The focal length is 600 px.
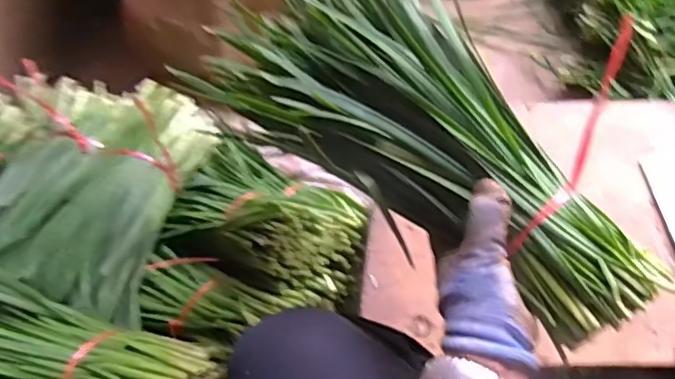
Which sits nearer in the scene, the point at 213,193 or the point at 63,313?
the point at 63,313

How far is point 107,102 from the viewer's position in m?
0.86

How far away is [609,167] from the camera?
2.243ft

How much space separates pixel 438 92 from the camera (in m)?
0.44

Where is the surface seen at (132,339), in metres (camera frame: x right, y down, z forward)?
(-0.163, 0.126, 0.543)

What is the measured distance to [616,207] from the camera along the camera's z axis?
0.67 meters

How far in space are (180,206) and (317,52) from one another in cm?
33.7

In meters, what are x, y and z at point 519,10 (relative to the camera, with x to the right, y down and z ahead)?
(0.386, -0.377, 1.210)

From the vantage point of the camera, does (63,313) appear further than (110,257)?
No

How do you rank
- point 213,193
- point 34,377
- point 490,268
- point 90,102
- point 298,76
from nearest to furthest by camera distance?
1. point 490,268
2. point 298,76
3. point 34,377
4. point 213,193
5. point 90,102

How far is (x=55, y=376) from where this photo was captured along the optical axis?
0.53 metres

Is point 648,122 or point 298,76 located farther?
point 648,122

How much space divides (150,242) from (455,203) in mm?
428

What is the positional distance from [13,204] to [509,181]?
0.56 m

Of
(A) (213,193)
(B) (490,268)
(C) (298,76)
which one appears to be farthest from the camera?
(A) (213,193)

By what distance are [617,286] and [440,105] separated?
18.0cm

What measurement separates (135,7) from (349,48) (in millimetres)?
808

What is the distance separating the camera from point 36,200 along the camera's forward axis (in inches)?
28.77

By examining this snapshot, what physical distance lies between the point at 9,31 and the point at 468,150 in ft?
3.40

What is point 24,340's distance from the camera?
56.3 cm

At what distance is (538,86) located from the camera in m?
1.10

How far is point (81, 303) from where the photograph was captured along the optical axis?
25.34 inches

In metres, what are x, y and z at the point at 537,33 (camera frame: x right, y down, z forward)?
(0.406, -0.317, 1.158)
